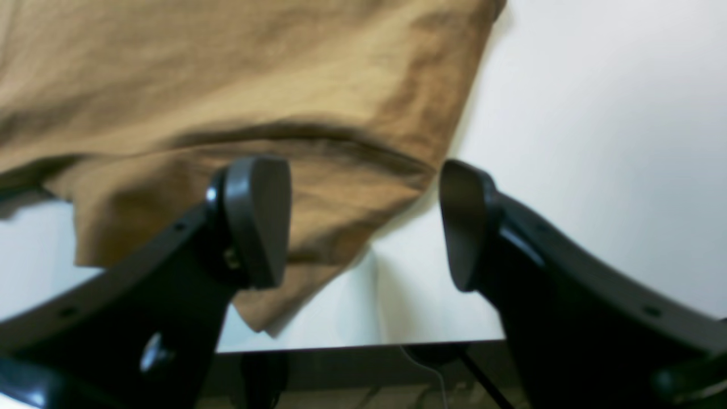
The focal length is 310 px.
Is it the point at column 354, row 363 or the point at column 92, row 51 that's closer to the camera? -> The point at column 92, row 51, by the look of it.
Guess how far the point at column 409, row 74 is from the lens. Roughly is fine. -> Approximately 0.16 m.
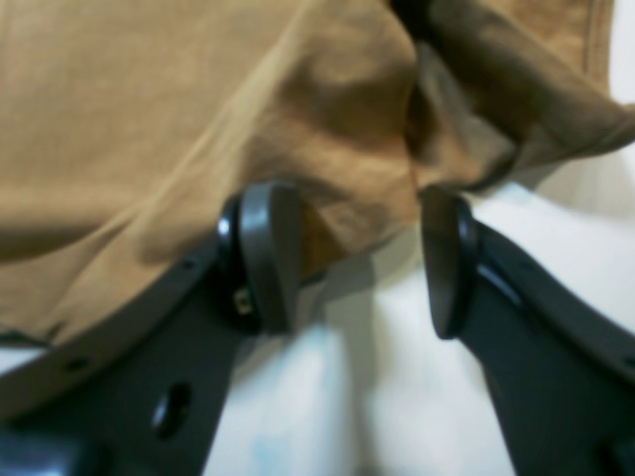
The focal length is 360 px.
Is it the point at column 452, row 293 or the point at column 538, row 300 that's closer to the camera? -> The point at column 538, row 300, by the look of it.
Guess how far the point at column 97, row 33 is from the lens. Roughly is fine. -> Approximately 0.14 m.
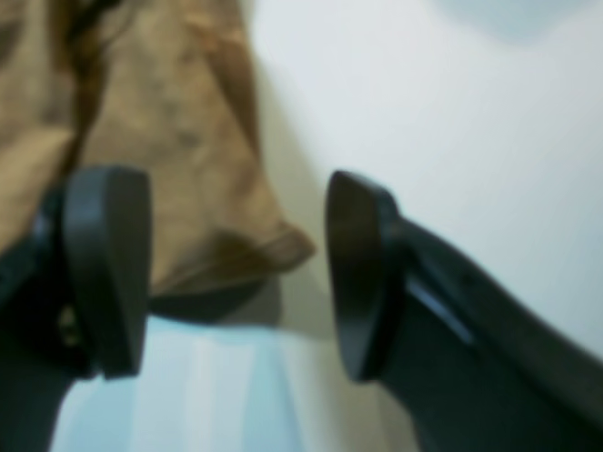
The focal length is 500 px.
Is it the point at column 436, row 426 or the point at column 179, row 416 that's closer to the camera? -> The point at column 436, row 426, by the look of it.
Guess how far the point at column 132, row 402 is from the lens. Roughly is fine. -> Approximately 0.15 m.
